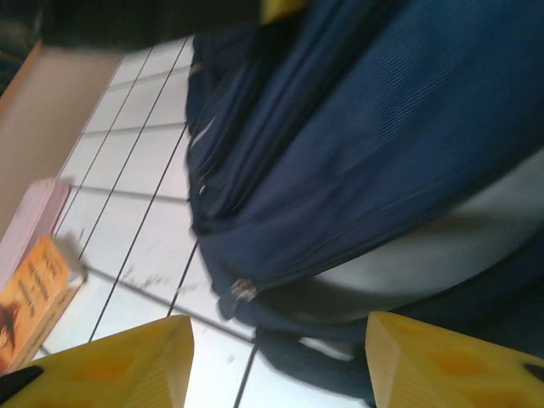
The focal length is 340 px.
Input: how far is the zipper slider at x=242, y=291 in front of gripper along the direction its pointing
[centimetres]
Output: 6.8 cm
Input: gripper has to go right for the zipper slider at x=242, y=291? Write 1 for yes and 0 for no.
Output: 0
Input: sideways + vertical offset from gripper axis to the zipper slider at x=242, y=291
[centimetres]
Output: left by 1.7 cm, then down by 4.4 cm
